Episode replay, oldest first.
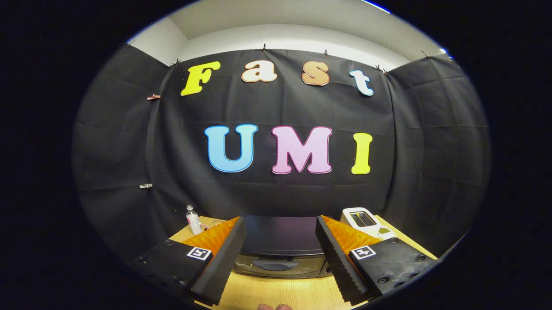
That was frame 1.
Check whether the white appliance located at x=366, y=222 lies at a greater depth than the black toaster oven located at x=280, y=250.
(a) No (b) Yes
(b) Yes
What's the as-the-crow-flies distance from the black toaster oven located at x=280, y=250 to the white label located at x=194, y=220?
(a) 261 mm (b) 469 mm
(b) 469 mm
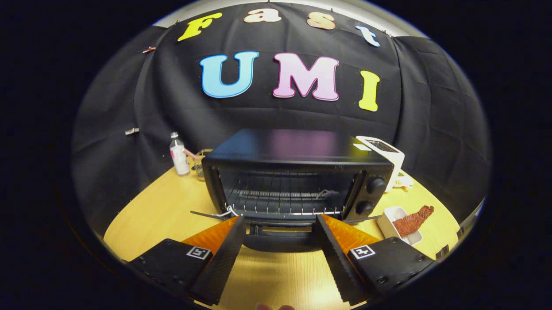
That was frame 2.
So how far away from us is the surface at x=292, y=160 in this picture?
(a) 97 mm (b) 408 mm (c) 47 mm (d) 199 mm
(d) 199 mm
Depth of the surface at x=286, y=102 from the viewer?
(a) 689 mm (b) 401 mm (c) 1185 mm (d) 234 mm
(a) 689 mm
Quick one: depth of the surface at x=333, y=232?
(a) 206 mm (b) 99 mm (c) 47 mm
(b) 99 mm
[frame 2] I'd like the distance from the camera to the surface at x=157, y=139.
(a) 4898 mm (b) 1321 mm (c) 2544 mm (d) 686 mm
(d) 686 mm
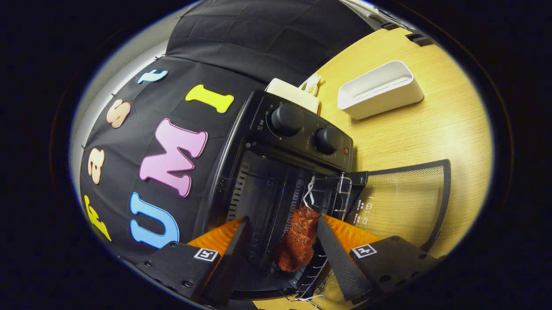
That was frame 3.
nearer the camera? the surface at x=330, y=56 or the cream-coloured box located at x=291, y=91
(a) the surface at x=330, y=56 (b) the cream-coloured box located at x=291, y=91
(b) the cream-coloured box located at x=291, y=91
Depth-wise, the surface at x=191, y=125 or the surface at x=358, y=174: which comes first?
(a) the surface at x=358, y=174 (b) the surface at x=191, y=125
(a) the surface at x=358, y=174
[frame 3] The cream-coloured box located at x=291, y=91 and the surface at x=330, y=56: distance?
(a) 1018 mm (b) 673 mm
(b) 673 mm
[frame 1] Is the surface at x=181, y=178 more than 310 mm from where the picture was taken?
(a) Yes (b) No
(a) Yes
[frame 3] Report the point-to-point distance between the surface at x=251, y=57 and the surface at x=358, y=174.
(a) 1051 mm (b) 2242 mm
(a) 1051 mm
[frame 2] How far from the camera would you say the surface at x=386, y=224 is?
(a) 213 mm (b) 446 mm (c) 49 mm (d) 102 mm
(a) 213 mm
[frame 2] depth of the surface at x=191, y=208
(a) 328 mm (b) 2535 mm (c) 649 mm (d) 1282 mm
(a) 328 mm
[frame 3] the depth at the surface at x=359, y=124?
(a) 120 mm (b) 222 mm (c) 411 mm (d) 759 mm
(b) 222 mm
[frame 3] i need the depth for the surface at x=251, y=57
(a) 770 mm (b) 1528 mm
(a) 770 mm
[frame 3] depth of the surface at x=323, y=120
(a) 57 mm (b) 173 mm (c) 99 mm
(b) 173 mm
